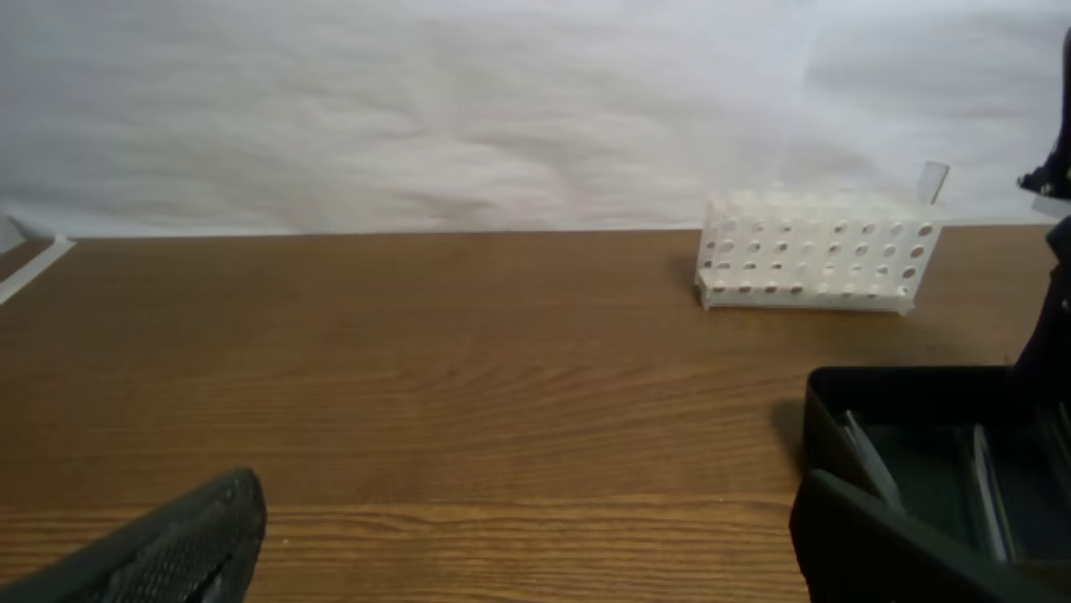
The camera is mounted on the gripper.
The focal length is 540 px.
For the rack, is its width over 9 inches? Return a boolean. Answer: false
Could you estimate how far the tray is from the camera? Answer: 13.4 inches
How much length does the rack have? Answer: 7.4 inches
